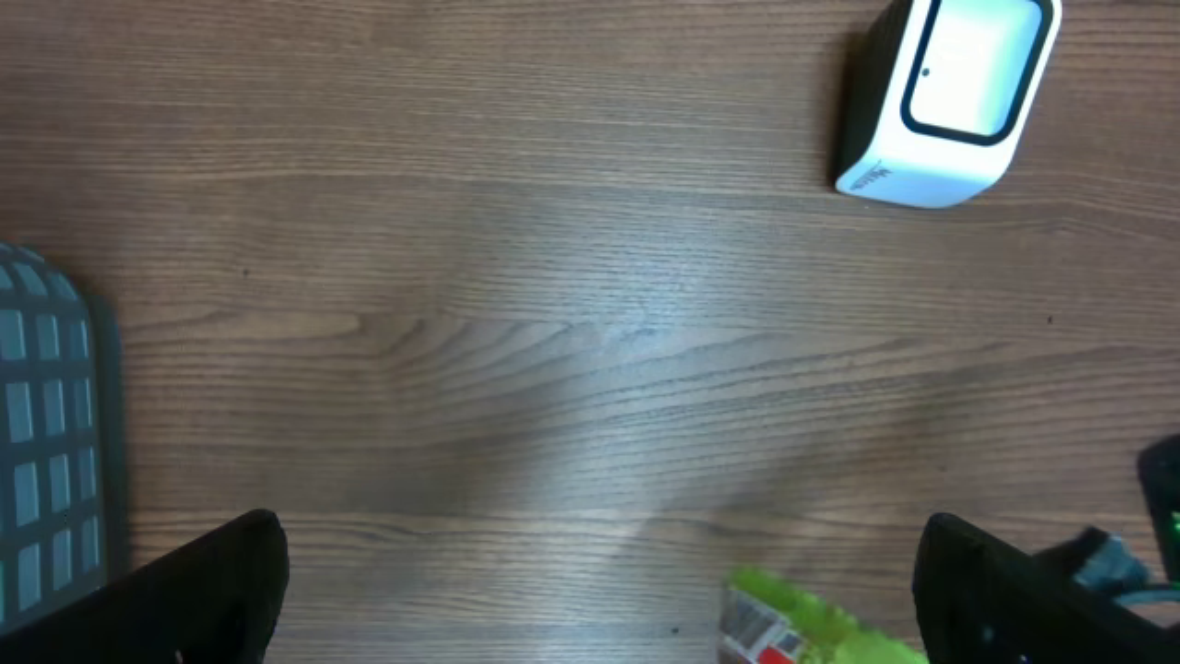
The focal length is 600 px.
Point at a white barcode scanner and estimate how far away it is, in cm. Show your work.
Pixel: (952, 61)
Opposite edges: (851, 79), (1027, 111)
Size in the image = √((1027 - 851)² + (111 - 79)²) = 179 px
Real size ≈ 10.5 cm
Depth = focal length · real size / size in the image = 600 · 10.5 / 179 = 35.2 cm
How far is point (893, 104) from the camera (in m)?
0.347
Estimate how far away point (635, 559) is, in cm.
38.9
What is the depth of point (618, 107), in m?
0.396
